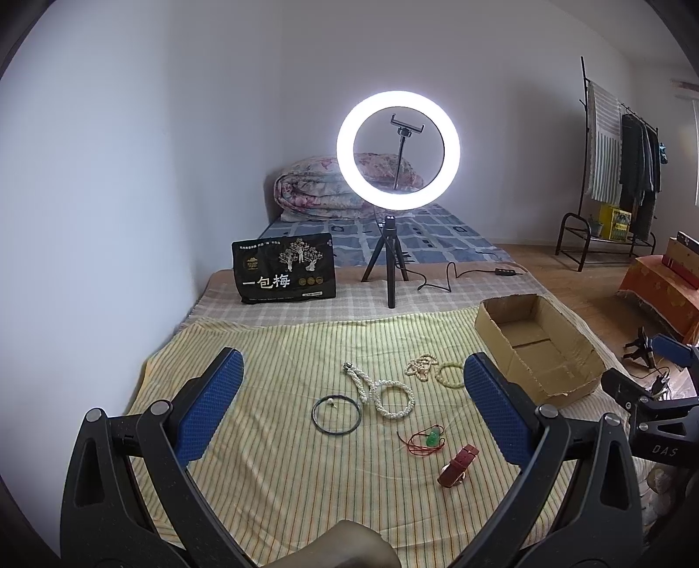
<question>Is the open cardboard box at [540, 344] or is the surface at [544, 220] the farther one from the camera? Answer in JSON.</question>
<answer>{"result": "surface at [544, 220]"}</answer>
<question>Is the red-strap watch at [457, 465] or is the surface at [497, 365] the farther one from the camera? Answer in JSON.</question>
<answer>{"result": "surface at [497, 365]"}</answer>
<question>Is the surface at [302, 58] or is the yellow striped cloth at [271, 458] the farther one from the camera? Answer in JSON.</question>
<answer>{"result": "surface at [302, 58]"}</answer>
